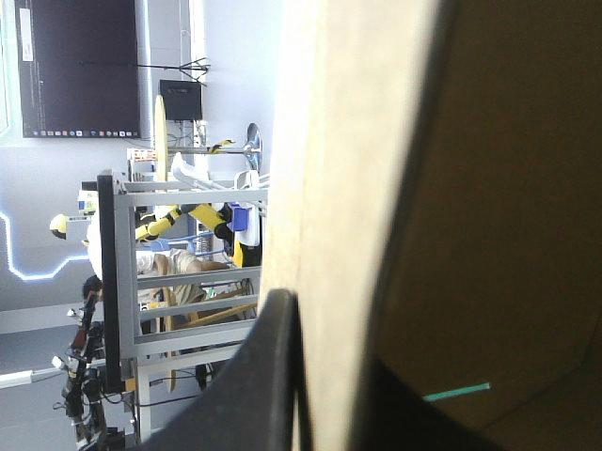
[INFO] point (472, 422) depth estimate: 202 mm
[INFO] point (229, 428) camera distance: 63 mm
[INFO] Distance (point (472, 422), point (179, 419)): 176 mm
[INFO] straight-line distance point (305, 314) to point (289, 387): 20 mm
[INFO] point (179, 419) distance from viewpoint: 66 mm
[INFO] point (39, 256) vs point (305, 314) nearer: point (305, 314)
